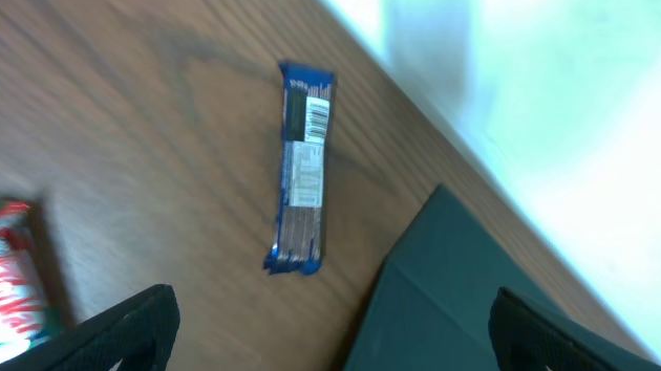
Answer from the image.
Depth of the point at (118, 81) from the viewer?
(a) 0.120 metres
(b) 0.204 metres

(b)

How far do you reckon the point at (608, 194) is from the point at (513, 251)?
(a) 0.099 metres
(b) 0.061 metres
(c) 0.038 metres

(a)

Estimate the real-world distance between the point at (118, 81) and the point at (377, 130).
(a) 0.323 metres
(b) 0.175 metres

(b)

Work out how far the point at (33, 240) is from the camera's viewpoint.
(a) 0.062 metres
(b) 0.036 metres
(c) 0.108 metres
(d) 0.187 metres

(d)

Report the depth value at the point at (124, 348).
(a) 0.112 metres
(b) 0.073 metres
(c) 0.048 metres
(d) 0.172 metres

(b)

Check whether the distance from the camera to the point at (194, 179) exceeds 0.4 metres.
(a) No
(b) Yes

(a)

